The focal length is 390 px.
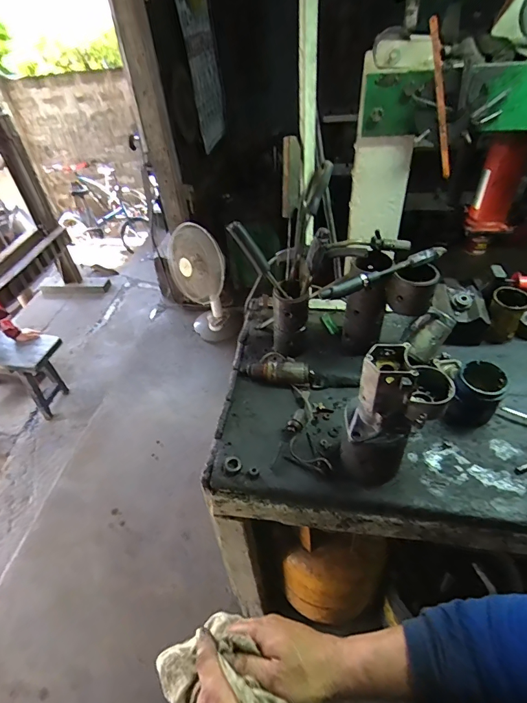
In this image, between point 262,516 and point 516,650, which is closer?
point 516,650

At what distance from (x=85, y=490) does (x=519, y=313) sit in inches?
67.20

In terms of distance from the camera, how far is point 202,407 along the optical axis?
194.0 centimetres

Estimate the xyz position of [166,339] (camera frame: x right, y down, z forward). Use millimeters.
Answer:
(-578, -71, 2324)

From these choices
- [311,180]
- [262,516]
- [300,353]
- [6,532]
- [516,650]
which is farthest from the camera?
[6,532]

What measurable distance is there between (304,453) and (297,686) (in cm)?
42.9

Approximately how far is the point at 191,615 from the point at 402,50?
1.69 m

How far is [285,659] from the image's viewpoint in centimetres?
37.7

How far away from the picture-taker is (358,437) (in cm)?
64.5

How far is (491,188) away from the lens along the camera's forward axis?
1.07 metres

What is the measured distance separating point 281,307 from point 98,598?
1.23 meters

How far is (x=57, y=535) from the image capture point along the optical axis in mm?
1531

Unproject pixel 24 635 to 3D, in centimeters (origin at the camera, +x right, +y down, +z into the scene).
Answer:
(-79.0, 93.7, 129.4)

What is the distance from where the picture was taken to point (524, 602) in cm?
36.3

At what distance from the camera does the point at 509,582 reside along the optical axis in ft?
3.04

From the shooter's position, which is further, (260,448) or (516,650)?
(260,448)

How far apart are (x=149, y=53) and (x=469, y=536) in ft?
6.85

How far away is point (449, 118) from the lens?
0.86 m

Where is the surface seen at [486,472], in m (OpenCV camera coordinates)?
(0.411, 0.223, 0.722)

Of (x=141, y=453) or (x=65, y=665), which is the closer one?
(x=65, y=665)

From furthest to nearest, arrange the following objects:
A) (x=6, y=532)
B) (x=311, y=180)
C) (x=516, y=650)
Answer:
(x=6, y=532)
(x=311, y=180)
(x=516, y=650)

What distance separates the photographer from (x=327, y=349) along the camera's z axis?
978 mm

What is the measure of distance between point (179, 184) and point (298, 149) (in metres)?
1.49
